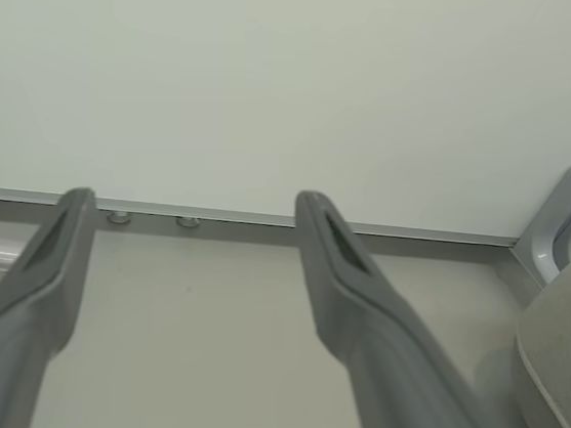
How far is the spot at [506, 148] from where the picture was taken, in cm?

76 cm

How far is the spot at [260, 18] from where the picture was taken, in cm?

55 cm

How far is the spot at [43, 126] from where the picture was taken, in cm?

57 cm

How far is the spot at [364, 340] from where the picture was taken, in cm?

8 cm

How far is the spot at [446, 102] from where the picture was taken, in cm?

69 cm

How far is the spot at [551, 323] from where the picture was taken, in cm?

60 cm

